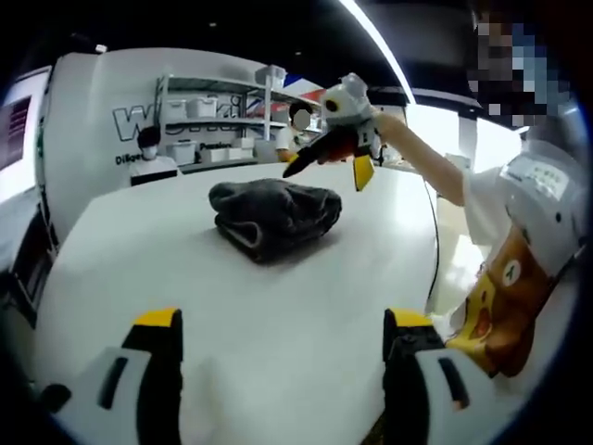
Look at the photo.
Input: Quick check: how far is the surface at column 335, row 226 from the surface at column 353, row 95 (cm)? A rough figure will do.
Output: approximately 24 centimeters
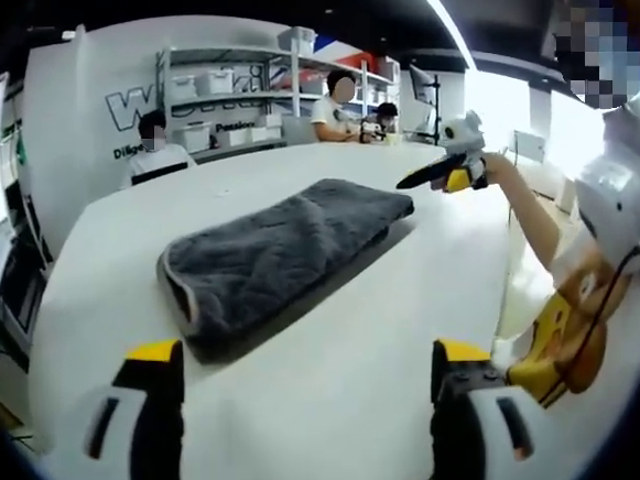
Input: Quick check: how far is the surface at column 221, row 400 from the surface at column 261, row 202 (cm)? A rough figure will do.
Output: approximately 40 centimeters
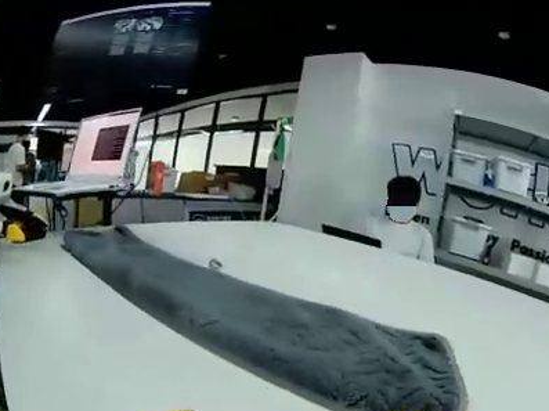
Input: Quick check: how far is the surface at column 367, row 128 from the surface at column 346, row 223 (cm)? A rough figure will do.
Output: approximately 101 centimeters
